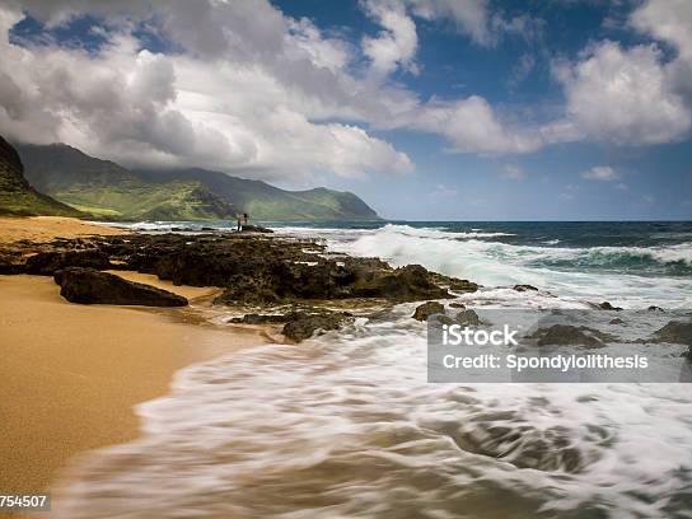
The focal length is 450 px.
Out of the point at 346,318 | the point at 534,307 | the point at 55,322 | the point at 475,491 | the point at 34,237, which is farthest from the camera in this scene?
the point at 34,237

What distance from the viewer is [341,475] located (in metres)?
2.63

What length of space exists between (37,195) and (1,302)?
79.6 metres

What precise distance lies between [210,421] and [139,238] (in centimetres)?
2527

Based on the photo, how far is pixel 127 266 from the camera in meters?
13.3

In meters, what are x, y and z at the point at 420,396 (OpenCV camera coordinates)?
(0.69, 1.26, 4.09)

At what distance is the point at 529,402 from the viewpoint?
3893 millimetres

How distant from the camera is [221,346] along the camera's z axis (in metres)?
5.57

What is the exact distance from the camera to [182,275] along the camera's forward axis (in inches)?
441

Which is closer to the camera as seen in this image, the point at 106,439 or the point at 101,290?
the point at 106,439

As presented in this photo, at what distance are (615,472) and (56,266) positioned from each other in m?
11.9

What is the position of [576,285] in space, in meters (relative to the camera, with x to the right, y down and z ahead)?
(7.13, 0.81, 13.59)

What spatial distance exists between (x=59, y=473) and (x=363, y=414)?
206 cm

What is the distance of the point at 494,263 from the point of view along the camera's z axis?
1669cm

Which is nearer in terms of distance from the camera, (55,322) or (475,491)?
(475,491)

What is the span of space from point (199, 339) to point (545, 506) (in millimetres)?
4606

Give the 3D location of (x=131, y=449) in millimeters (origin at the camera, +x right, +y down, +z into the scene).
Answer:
(-1323, 1177, 2795)

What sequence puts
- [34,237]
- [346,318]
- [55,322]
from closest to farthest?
[55,322] → [346,318] → [34,237]

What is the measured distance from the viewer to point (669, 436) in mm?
3219

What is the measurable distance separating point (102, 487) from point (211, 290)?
8.29m

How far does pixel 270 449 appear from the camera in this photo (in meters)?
2.94

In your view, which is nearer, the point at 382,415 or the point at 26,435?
the point at 26,435

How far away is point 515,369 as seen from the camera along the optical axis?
195 inches
